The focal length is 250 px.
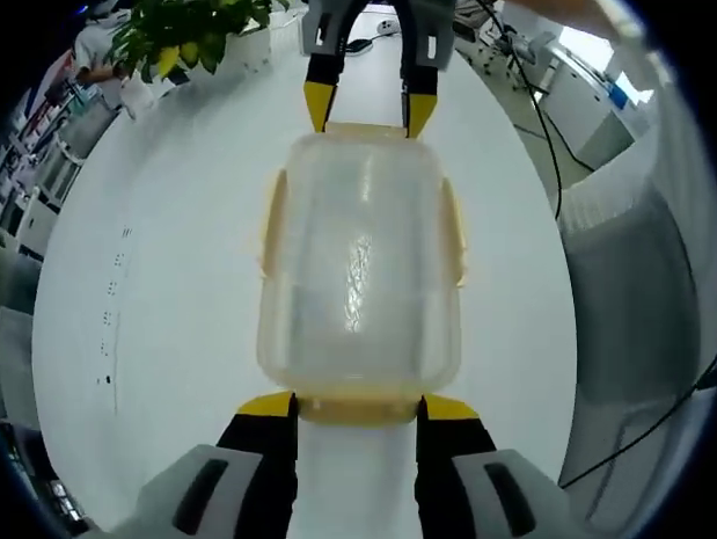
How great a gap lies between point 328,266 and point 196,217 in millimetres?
190

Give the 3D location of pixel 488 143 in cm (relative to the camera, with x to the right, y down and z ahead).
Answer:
(18.7, -18.6, 28.5)

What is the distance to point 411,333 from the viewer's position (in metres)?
0.162

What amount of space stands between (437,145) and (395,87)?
162 mm

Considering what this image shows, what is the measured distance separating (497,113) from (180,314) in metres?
0.556

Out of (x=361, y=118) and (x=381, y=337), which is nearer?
(x=381, y=337)

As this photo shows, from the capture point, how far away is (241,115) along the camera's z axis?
30.4 centimetres

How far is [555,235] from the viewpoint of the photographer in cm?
23.6

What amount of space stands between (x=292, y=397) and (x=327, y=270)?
9.5cm

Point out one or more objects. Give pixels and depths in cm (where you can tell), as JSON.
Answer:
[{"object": "white round table", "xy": [166, 225], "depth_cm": 23.6}, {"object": "clear plastic container", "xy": [360, 261]}, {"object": "grey chair", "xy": [641, 284]}, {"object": "potted plant", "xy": [189, 29]}]

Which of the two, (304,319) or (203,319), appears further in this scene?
(203,319)

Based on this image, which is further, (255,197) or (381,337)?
(255,197)

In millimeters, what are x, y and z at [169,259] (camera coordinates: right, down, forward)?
(-217, -15, 220)

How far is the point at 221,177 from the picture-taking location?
10.10 inches

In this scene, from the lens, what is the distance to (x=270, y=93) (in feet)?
1.067

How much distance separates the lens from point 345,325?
0.160 metres

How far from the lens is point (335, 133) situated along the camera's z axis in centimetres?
16.5

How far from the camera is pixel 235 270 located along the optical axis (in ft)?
0.708
